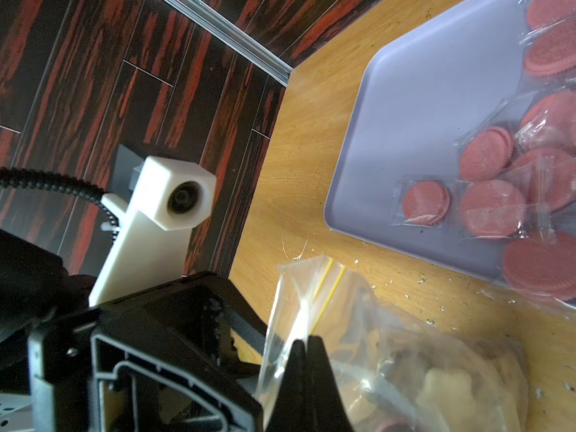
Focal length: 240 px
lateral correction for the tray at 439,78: right
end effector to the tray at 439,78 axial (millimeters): 255
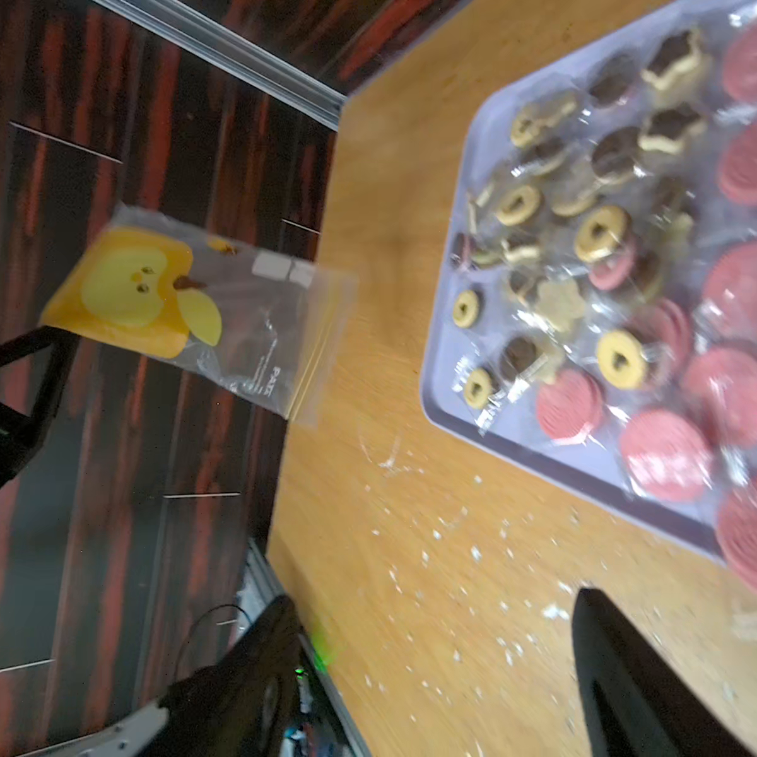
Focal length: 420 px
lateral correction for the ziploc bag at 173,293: left
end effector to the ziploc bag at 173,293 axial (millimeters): 231
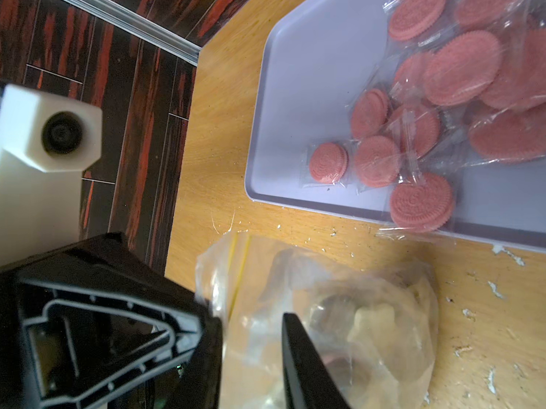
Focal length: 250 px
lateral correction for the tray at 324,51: right
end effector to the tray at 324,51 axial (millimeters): 292
